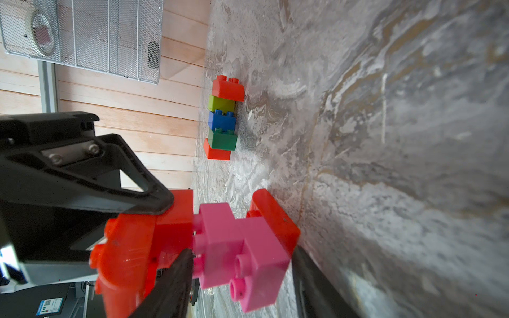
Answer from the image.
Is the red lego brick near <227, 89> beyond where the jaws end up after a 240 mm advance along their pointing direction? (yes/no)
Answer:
no
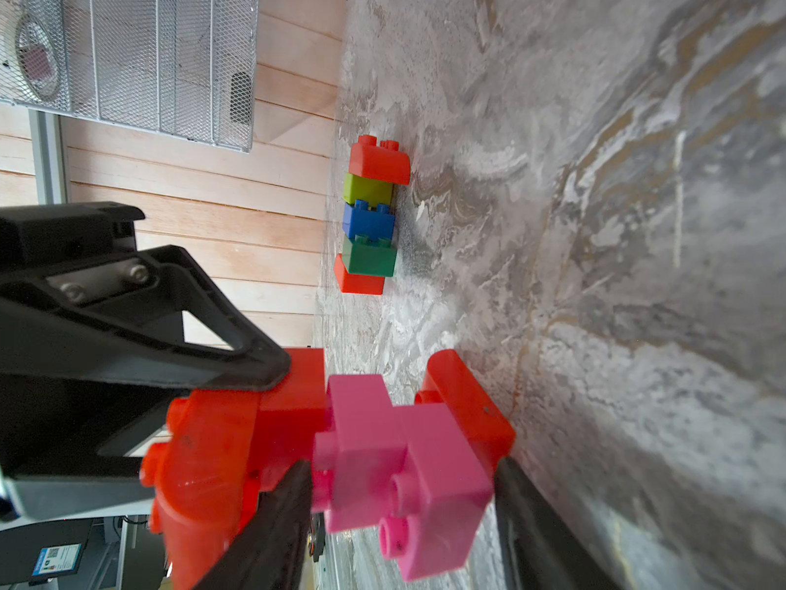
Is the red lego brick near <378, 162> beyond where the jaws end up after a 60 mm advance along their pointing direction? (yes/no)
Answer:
yes
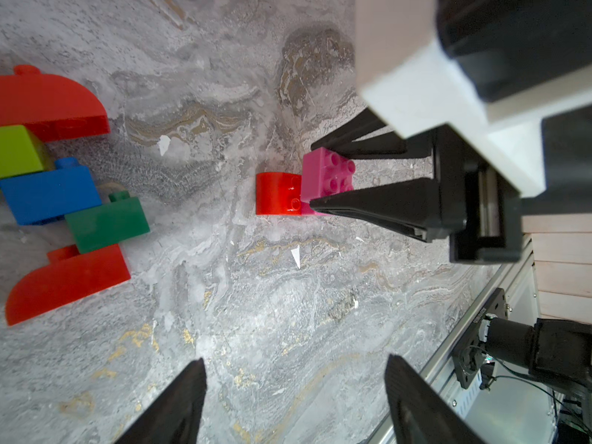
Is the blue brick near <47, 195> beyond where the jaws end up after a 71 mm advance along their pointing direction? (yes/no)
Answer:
no
